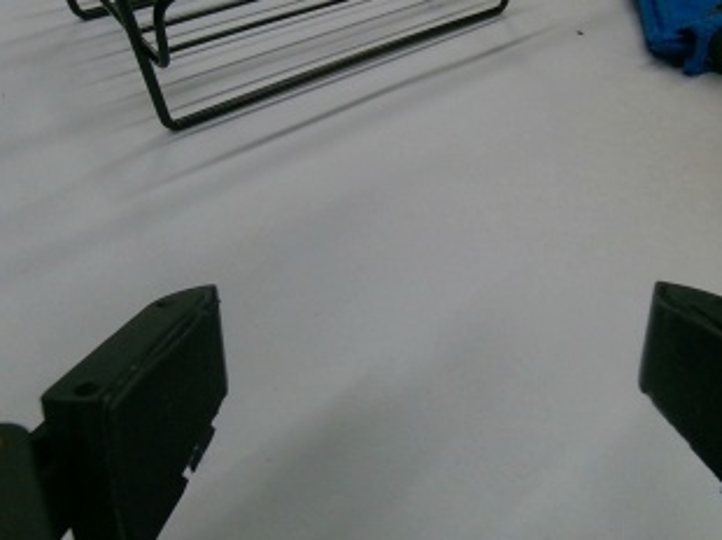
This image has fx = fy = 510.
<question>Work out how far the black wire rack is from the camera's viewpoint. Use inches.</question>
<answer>9.5 inches</answer>
